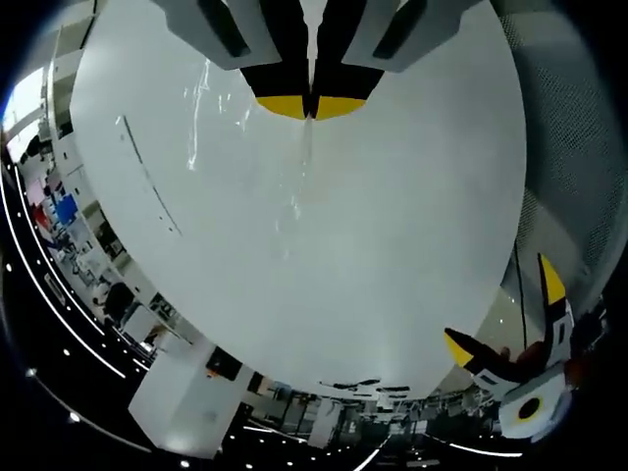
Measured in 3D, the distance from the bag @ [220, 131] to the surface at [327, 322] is 15.5 inches.
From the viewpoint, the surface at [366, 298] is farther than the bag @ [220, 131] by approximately 3.6 inches.
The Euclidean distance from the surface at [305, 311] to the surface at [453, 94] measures 16.7 inches.
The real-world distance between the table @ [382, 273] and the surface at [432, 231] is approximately 3.7 inches.
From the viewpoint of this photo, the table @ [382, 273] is 10.7 inches away.
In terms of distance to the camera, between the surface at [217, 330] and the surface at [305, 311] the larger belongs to the surface at [217, 330].
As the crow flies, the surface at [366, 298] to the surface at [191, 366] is 98.6 inches.
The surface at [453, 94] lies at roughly 5.2 inches from the camera.
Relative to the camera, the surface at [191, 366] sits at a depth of 63.1 inches.
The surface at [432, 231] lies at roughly 8.4 inches from the camera.
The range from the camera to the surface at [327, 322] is 15.5 inches.
